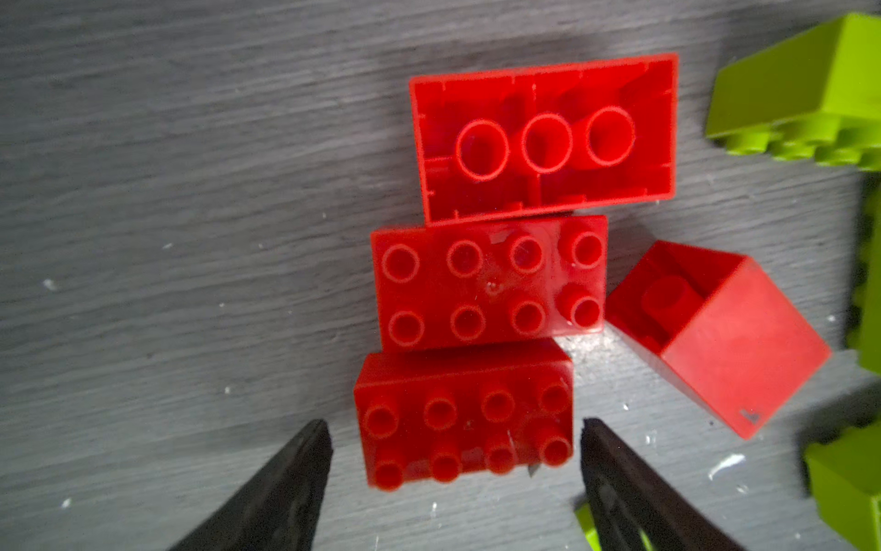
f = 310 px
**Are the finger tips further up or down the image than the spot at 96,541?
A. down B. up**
B

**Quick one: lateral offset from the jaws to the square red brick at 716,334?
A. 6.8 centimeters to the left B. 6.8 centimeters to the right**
B

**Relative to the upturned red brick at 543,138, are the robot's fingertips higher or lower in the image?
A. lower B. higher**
A

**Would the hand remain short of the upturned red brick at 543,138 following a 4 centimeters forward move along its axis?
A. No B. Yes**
A

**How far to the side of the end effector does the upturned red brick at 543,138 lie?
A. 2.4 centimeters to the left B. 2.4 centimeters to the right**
B

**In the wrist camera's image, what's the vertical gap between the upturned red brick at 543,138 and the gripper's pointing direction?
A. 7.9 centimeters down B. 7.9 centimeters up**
B

